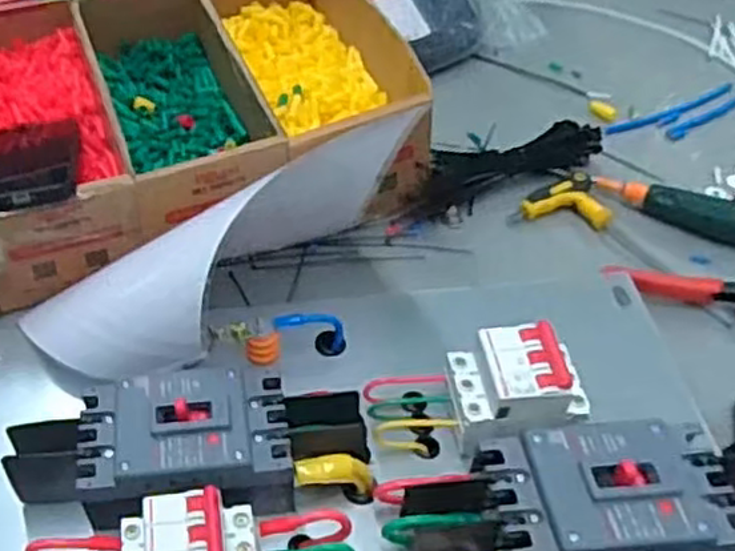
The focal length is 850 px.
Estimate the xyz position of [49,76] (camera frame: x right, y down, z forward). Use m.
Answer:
(-0.306, -0.193, 0.775)

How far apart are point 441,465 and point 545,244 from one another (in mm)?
263

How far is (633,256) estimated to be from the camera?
2.531ft

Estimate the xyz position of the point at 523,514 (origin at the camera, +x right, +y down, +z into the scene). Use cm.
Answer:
(8.3, 13.4, 50.5)

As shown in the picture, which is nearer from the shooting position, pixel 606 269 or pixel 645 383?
pixel 645 383

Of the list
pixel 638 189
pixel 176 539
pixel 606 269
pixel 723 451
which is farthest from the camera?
pixel 638 189

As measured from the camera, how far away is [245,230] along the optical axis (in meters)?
0.72

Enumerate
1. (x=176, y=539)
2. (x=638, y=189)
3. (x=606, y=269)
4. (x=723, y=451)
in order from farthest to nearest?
(x=638, y=189) → (x=606, y=269) → (x=723, y=451) → (x=176, y=539)

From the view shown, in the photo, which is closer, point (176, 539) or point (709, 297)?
point (176, 539)

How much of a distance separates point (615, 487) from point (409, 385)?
0.16 metres

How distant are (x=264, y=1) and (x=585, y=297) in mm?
455

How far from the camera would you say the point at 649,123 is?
0.91 metres

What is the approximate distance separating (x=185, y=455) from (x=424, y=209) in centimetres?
35.8

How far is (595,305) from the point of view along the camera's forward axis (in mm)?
688

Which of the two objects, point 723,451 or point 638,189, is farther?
point 638,189

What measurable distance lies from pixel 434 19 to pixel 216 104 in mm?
297

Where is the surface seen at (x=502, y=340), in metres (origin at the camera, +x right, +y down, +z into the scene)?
(0.082, 0.041, 0.572)

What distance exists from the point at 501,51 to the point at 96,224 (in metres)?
0.55

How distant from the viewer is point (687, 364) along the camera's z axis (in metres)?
0.67

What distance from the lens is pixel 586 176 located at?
0.82 meters

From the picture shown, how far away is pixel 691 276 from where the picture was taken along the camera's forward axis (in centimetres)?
74.7

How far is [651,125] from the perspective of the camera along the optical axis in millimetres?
912

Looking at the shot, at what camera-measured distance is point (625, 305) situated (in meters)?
0.69
